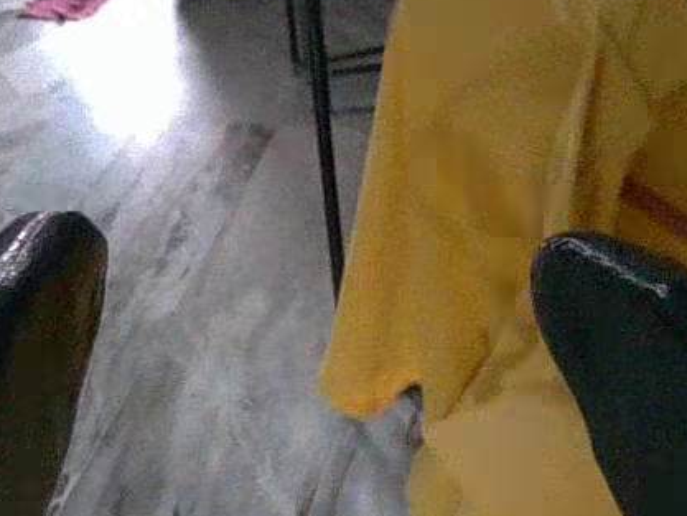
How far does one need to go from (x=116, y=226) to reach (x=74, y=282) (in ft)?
3.581

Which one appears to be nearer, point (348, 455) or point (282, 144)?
point (348, 455)

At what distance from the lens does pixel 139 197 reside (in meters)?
1.159

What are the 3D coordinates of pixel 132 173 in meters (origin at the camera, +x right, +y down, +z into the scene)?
(-0.393, -0.156, 1.206)

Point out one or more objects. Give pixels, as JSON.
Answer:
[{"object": "yellow garment", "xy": [526, 145]}]

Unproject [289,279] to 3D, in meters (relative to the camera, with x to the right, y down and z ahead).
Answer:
(-0.085, 0.032, 1.019)

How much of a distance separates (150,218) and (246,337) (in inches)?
12.30

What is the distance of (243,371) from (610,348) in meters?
0.862

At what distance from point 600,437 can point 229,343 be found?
884 millimetres

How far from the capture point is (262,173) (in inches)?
46.70

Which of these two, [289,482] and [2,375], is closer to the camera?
[2,375]

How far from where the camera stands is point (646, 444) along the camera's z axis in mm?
79

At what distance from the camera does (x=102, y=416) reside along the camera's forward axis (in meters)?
0.878

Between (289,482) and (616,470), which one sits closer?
(616,470)

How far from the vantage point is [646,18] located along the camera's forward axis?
0.157 metres

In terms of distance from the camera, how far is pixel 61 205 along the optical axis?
1.156 metres

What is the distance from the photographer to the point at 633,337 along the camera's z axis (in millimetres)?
80

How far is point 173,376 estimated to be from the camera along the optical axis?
3.002ft
